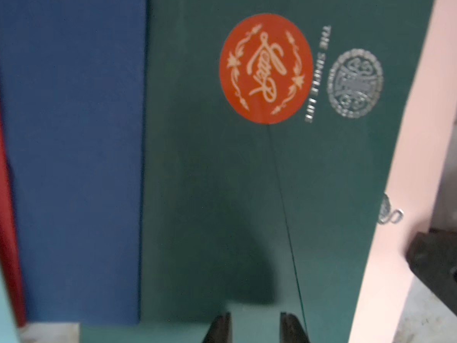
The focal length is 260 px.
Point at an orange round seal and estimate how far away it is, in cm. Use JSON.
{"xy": [266, 65], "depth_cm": 8.5}
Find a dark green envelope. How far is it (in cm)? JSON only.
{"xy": [258, 195], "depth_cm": 9.5}
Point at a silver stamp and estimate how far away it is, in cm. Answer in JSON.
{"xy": [355, 73], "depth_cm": 9.2}
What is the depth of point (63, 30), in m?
0.07
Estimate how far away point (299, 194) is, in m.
0.10
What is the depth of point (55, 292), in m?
0.09
